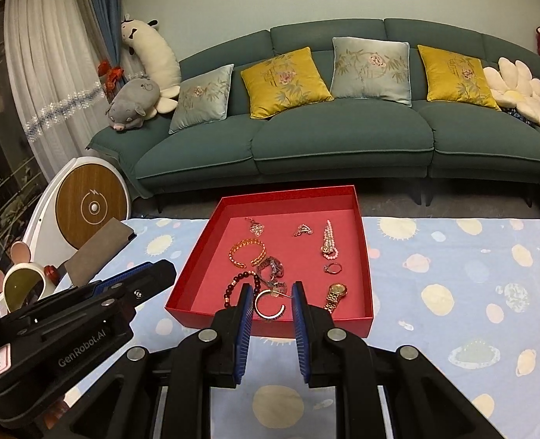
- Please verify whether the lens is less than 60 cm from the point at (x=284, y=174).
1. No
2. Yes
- 1. No
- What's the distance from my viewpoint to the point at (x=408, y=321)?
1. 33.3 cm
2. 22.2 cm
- 2. 22.2 cm
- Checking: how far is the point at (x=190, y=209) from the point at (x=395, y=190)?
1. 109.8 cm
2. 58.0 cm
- 1. 109.8 cm
